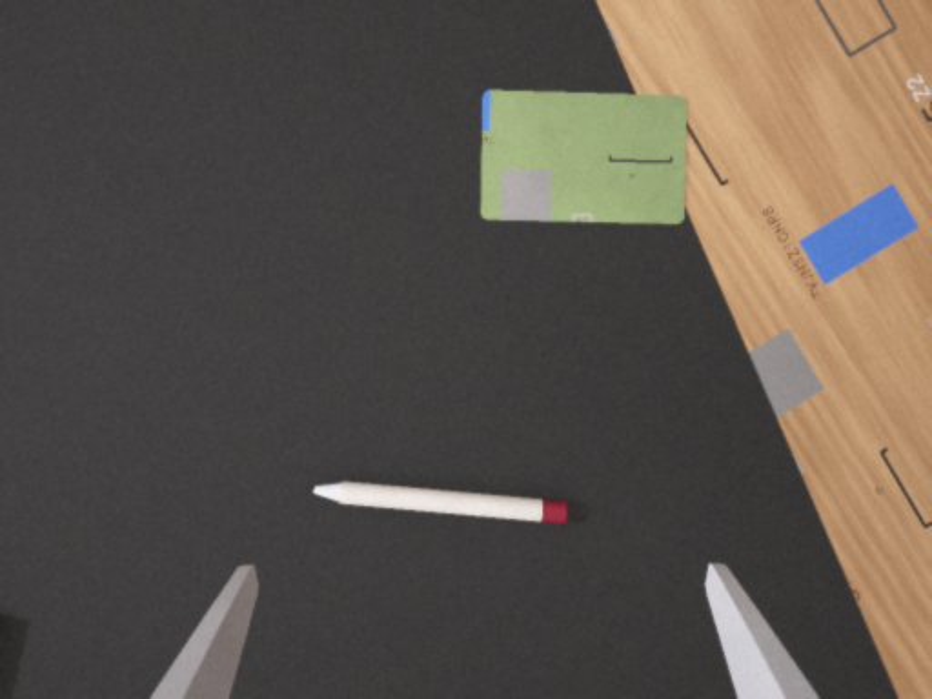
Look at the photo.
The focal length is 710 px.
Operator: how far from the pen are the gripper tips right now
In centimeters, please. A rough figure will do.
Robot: approx. 17 centimetres
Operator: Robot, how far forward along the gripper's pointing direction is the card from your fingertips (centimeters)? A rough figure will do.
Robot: approx. 21 centimetres
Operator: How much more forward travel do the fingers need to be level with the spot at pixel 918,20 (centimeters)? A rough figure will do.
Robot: approx. 25 centimetres
